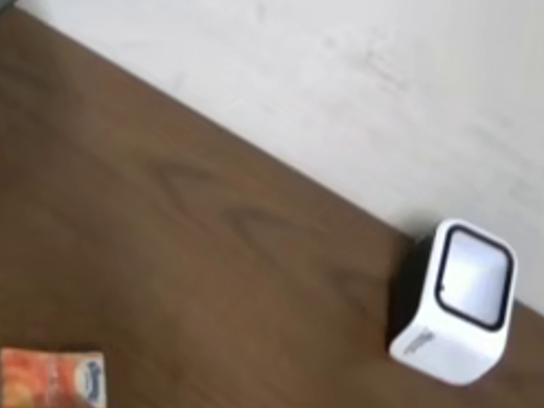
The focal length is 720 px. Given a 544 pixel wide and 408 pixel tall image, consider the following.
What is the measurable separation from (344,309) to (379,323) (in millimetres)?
37

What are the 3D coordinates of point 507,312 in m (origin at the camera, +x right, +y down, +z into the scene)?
(0.203, 0.095, 0.667)

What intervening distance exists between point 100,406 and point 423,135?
0.394 metres

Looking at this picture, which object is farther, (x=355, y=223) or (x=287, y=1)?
(x=355, y=223)

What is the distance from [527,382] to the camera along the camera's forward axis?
73.7cm

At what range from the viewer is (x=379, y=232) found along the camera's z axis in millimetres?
764

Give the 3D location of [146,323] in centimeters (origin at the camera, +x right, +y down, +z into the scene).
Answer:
(-10.1, 9.5, 56.3)

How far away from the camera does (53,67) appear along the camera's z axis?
2.218 feet

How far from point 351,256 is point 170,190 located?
191 mm

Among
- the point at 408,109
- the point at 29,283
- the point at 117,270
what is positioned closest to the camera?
the point at 29,283

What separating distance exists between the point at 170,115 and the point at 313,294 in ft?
0.738

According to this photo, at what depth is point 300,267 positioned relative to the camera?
679mm

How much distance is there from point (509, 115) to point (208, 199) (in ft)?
0.903

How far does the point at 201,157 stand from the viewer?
70.2 cm

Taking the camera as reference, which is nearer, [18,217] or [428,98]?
[18,217]

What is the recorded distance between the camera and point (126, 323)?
55.4cm

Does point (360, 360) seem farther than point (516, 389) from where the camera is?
No

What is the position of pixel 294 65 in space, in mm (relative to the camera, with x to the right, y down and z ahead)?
(18, -129, 679)

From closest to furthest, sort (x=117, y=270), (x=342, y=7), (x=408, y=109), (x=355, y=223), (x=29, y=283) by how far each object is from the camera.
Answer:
1. (x=29, y=283)
2. (x=117, y=270)
3. (x=342, y=7)
4. (x=408, y=109)
5. (x=355, y=223)

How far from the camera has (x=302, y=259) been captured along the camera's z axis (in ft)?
2.253

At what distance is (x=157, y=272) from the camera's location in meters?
0.597

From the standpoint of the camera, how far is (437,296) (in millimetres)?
645

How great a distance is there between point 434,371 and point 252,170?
0.830 feet
